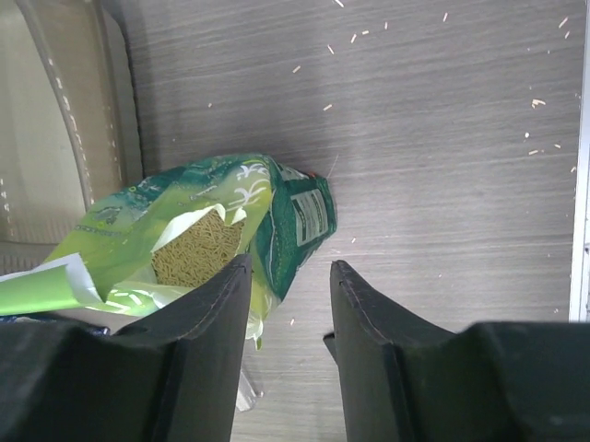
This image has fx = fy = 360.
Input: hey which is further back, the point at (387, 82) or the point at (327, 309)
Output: The point at (327, 309).
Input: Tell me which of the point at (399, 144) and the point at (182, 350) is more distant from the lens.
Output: The point at (399, 144).
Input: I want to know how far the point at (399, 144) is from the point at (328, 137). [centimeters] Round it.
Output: ~7 cm.
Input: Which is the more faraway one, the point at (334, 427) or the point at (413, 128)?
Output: The point at (334, 427).
